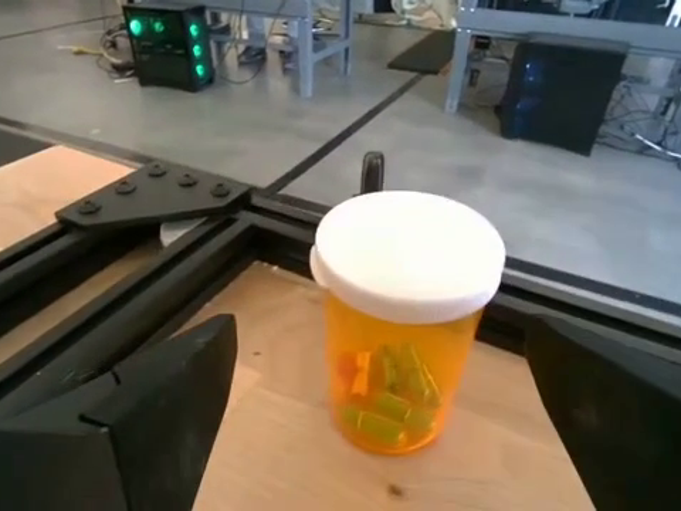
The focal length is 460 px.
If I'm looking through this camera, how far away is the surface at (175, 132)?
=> It's roughly 2.38 m from the lens.
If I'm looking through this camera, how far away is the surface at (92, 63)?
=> It's roughly 3.44 m from the lens.
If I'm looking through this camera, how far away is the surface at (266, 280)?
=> It's roughly 0.20 m from the lens.
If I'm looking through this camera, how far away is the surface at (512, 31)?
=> It's roughly 2.46 m from the lens.
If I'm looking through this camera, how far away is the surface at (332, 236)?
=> It's roughly 0.12 m from the lens.
